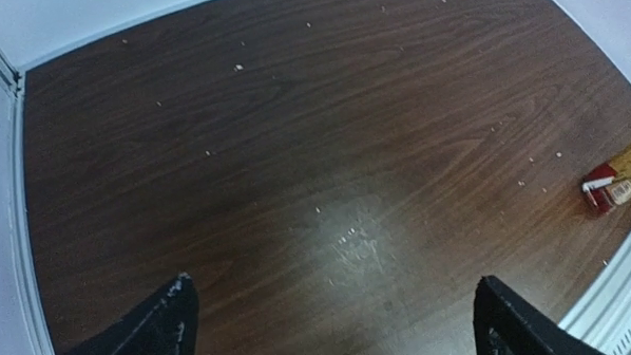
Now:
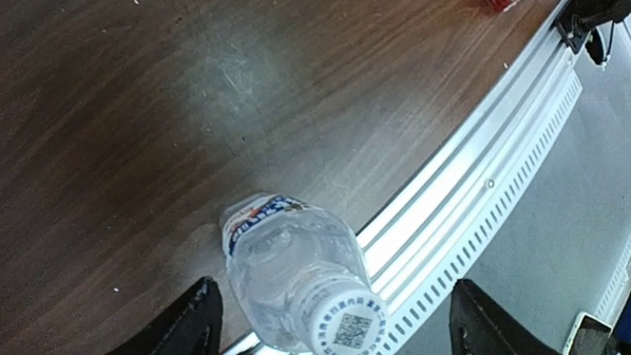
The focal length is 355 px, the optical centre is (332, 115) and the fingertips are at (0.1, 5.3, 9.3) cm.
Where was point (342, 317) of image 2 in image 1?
out of view
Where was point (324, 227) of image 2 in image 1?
out of view
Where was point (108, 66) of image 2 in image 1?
[293, 257]
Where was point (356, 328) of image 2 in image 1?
out of view
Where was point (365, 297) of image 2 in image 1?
out of view
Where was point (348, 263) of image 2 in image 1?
out of view
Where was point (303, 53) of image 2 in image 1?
[444, 264]
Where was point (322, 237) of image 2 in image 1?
out of view
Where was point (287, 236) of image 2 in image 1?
out of view
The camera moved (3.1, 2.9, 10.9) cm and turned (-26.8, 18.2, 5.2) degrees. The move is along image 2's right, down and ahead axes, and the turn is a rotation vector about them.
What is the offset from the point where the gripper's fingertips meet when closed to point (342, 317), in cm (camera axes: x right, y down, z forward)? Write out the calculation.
Match in image 1: out of view, so can't triangulate
Depth ≈ 10.1 cm
Right of the camera ≈ 0.3 cm
Down from the camera ≈ 6.4 cm
Offset = (right, down, depth) - fingertips = (0.3, 6.4, 10.1) - (0.1, 5.3, 9.3) = (0.2, 1.1, 0.8) cm
Would closing now pinch that exact spot? maybe
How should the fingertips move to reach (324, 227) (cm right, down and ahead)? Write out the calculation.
Match in image 1: out of view, so can't triangulate
Depth ≈ 15.1 cm
Right of the camera = (x - centre x) · depth / focal length = (324 - 332) · 15.1 / 355 = -0.3 cm
Down from the camera = (y - centre y) · depth / focal length = (227 - 115) · 15.1 / 355 = 4.8 cm
Offset = (right, down, depth) - fingertips = (-0.3, 4.8, 15.1) - (0.1, 5.3, 9.3) = (-0.4, -0.5, 5.8) cm
Would closing now pinch that exact spot? no
